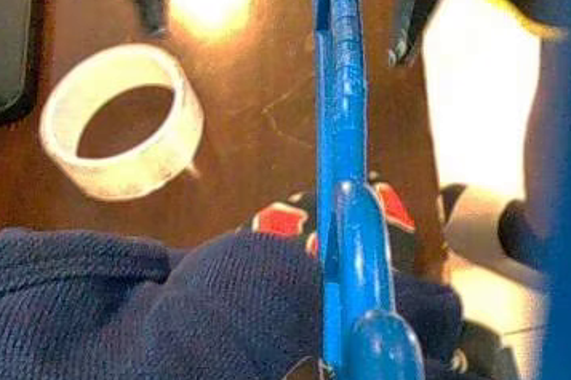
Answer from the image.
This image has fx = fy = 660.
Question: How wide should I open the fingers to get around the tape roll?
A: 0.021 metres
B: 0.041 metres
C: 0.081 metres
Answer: C

